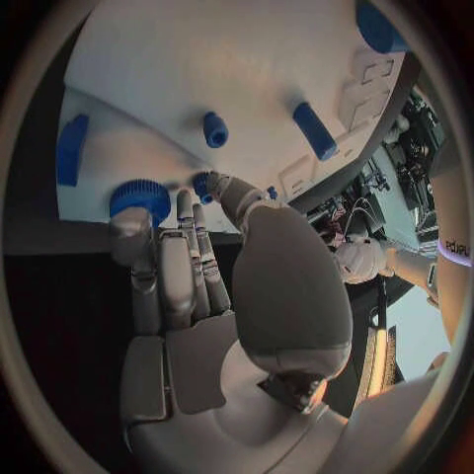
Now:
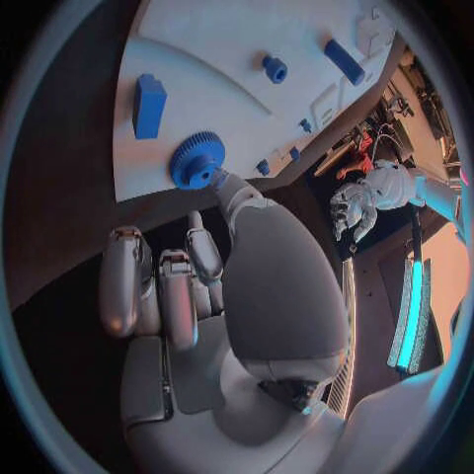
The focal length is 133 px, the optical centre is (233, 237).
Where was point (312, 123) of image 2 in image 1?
[280, 192]
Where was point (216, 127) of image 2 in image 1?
[158, 179]
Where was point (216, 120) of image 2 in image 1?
[157, 173]
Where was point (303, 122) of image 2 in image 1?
[270, 190]
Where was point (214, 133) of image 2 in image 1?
[158, 184]
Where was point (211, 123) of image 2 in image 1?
[150, 174]
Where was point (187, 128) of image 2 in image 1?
[123, 174]
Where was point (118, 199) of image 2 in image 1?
[62, 218]
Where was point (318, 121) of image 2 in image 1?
[287, 191]
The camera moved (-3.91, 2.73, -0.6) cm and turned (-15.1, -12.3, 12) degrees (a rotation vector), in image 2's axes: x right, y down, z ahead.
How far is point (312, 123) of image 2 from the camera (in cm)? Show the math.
Same point in image 1: (280, 192)
Lens distortion: too large to triangulate
Depth ≈ 19.9 cm
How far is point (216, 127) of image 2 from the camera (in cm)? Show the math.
Same point in image 1: (158, 179)
Lens distortion: too large to triangulate
Depth ≈ 11.0 cm
